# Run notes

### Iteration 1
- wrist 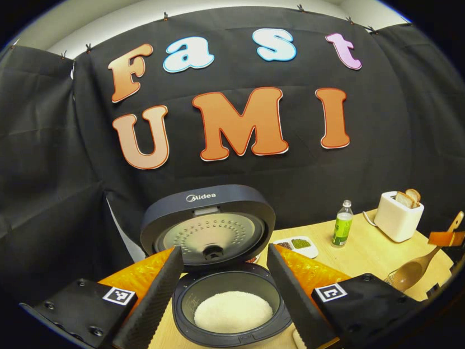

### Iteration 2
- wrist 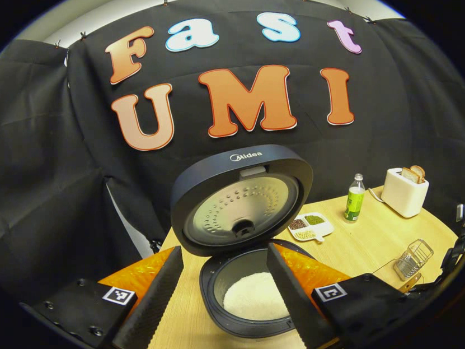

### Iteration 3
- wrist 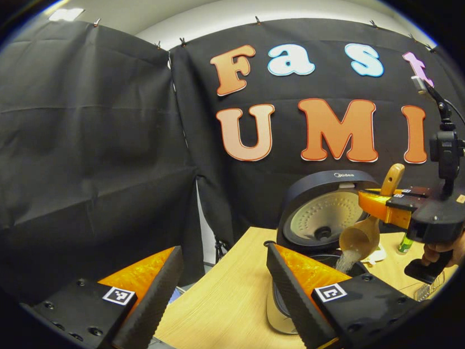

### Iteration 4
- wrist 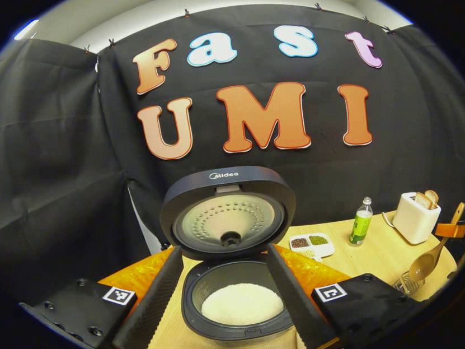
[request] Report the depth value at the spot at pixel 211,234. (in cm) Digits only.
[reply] 33.0
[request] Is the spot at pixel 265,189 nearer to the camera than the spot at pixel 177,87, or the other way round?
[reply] spot at pixel 265,189
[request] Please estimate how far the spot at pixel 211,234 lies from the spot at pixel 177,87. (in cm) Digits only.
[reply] 75.0
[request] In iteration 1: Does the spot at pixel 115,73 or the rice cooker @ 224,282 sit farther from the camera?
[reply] spot at pixel 115,73
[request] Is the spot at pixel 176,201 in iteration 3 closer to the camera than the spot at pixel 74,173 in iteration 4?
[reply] no
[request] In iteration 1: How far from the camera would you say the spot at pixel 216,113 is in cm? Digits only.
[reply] 68.6
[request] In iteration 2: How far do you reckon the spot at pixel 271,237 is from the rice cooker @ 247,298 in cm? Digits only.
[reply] 16.8
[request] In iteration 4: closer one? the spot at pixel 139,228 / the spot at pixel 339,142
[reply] spot at pixel 339,142
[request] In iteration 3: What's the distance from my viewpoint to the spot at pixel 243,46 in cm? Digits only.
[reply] 77.1
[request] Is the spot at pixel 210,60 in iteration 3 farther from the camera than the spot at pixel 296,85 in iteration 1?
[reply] yes
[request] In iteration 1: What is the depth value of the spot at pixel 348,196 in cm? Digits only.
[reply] 71.9
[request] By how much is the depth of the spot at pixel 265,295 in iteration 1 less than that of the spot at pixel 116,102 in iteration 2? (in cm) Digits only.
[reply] 32.9
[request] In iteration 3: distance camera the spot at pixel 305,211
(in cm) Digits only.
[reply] 33.0
